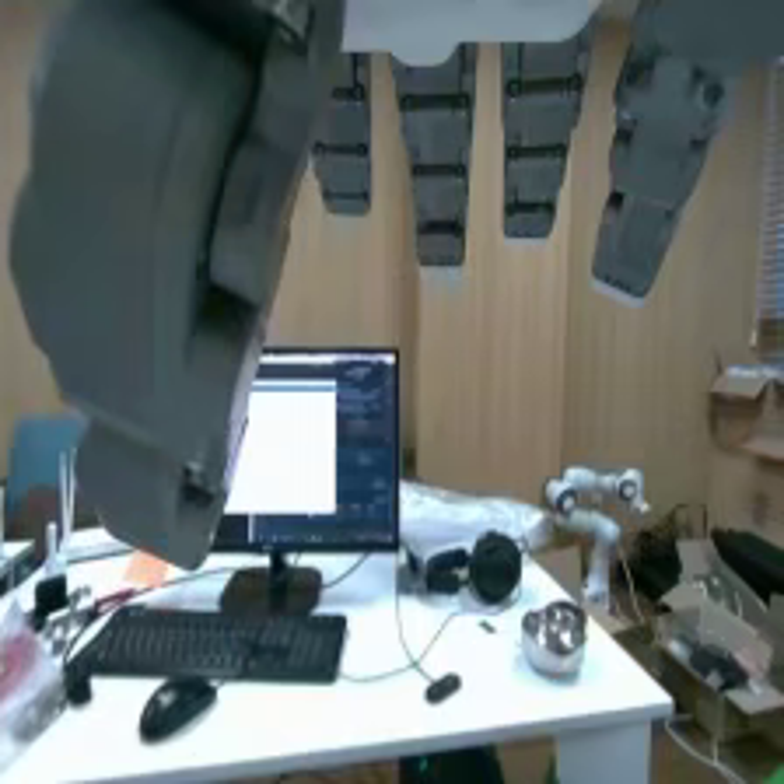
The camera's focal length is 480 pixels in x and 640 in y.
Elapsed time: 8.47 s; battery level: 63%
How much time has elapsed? The elapsed time is 8.47 s.
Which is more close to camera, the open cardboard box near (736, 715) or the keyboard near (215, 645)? the keyboard
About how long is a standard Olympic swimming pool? 50 metres
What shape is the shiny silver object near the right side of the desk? Rounded, like a ball
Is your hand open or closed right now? Open, with fingers extended
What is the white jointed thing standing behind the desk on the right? It looks like a white robotic arm.
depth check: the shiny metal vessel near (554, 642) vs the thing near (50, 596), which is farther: the thing near (50, 596)
